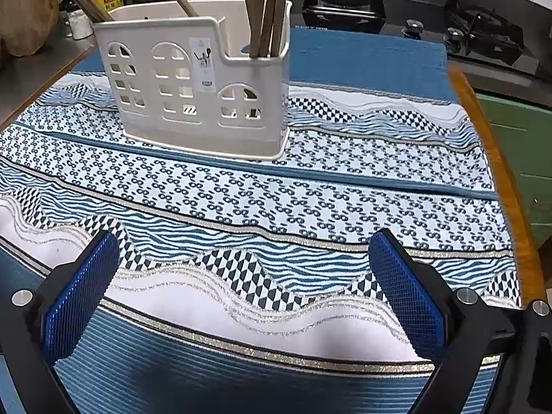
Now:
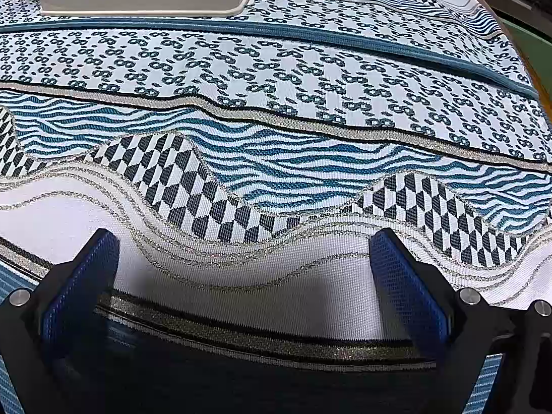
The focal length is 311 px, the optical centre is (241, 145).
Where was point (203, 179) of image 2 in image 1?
[263, 277]
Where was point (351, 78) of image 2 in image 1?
[352, 208]
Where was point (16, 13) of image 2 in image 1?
[98, 128]
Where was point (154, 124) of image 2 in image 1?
[231, 243]
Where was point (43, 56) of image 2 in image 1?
[138, 178]
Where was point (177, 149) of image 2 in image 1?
[248, 260]
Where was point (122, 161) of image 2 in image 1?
[214, 265]
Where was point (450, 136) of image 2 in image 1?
[414, 244]
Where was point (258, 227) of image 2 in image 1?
[293, 302]
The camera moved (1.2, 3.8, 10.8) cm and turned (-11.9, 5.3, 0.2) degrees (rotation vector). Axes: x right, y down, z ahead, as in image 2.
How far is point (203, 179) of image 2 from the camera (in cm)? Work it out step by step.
Same point in image 1: (263, 277)
Lens distortion: too large to triangulate
Depth ≈ 13.1 cm
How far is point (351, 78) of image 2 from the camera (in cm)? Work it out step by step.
Same point in image 1: (352, 208)
Lens distortion: too large to triangulate
Depth ≈ 16.7 cm
